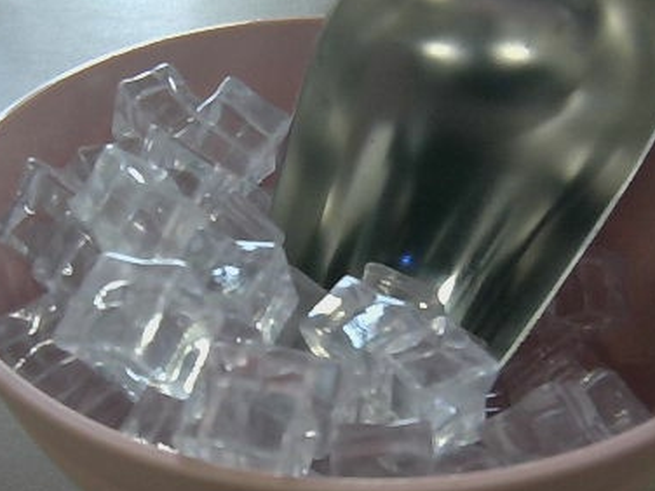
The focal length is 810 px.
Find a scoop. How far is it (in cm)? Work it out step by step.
Pixel: (490, 86)
Edges: (319, 40), (634, 172)
Size in pixels = sqrt((634 - 319)**2 + (172 - 40)**2) = 342 px
Actual size ~ 9.7 cm
Distance from the camera = focal length * actual size / size in pixels = 810 * 9.7 / 342 = 23.0 cm
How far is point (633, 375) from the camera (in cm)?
21.9
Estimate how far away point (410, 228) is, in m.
0.222
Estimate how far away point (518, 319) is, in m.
0.210
